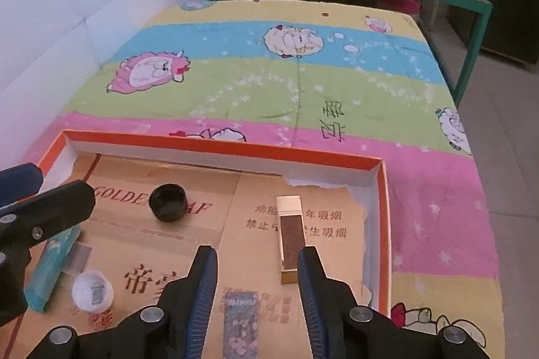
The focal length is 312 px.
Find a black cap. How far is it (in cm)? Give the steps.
Pixel: (169, 202)
Edges: (149, 208), (187, 198)
Apparent size = sqrt((187 - 149)**2 + (208 - 198)**2) = 39 px
Physical size ~ 3.1 cm
Depth = focal length * physical size / apparent size = 312 * 3.1 / 39 = 24.8 cm
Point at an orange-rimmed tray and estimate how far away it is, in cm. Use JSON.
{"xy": [382, 212], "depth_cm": 20.0}
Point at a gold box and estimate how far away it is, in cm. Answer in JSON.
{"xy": [290, 236], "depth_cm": 19.7}
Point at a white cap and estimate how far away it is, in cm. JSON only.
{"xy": [92, 291], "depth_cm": 18.6}
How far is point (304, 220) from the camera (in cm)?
22.6
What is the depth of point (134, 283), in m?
0.198
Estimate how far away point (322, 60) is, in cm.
37.7
